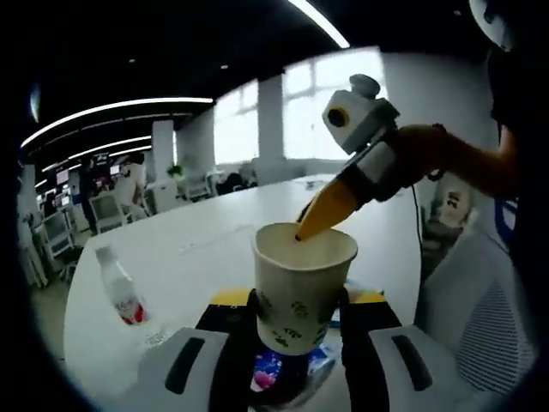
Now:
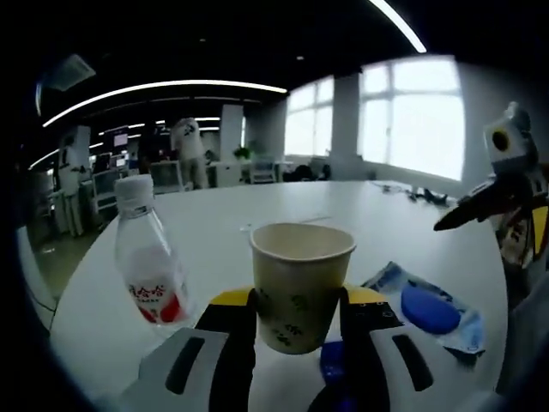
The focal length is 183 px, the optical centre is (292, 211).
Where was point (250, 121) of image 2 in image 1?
[180, 135]
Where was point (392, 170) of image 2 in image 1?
[321, 163]
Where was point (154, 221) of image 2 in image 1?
[119, 264]
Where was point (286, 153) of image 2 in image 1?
[217, 163]
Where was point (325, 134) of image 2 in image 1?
[252, 138]
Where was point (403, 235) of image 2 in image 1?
hidden
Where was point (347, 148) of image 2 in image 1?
[275, 149]
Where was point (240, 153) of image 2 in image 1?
[173, 170]
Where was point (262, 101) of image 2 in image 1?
[191, 113]
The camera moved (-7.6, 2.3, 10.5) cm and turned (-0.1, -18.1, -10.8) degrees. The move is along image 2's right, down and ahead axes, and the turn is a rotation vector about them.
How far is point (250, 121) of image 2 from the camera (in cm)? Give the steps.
Same point in image 1: (180, 135)
Lens distortion: too large to triangulate
Depth by eye ~ 559.0 cm
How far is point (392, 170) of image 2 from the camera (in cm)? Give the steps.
Same point in image 1: (321, 163)
Lens distortion: too large to triangulate
Depth by eye ~ 224.1 cm
